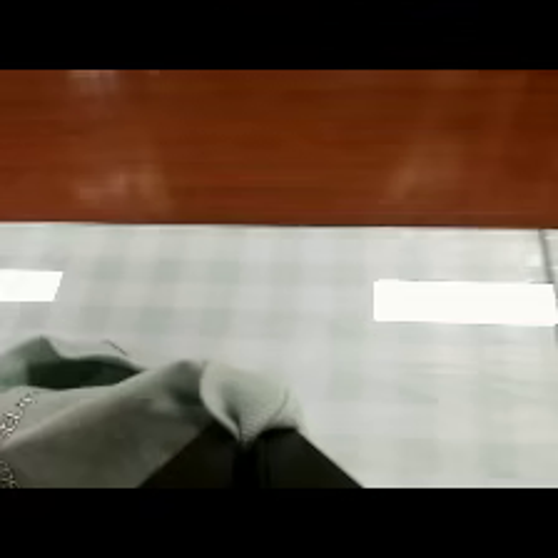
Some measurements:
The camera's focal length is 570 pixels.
> depth check: the point at (133, 138) beyond the point at (531, 439)?
Yes
> How far off is the point at (491, 128) from whoever took this picture? Answer in a sentence.
The depth is 31.6 inches.
> I want the one farther from the camera, the point at (499, 439) or the point at (245, 237). Tell me briefly.
The point at (245, 237), I'd say.
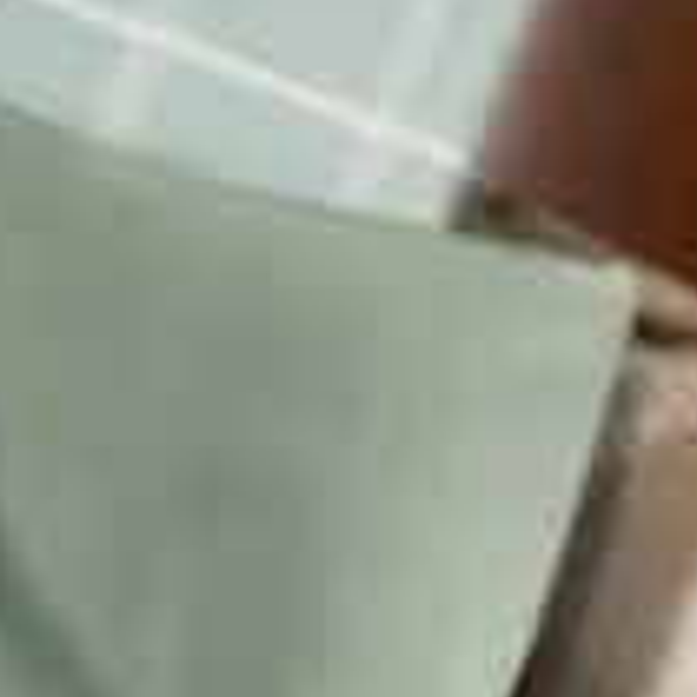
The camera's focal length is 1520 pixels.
> How far off is the point at (580, 189) from whoever took this picture? Answer in a sentence.
The depth is 14.9 inches.
